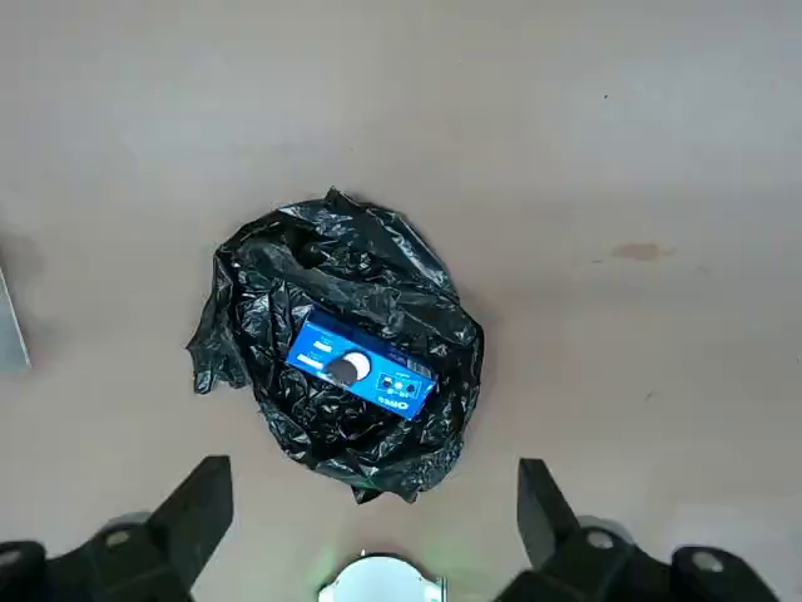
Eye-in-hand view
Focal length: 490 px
Where in the image can you see the black bag? Answer in JSON. Answer: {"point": [343, 270]}
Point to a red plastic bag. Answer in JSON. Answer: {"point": null}
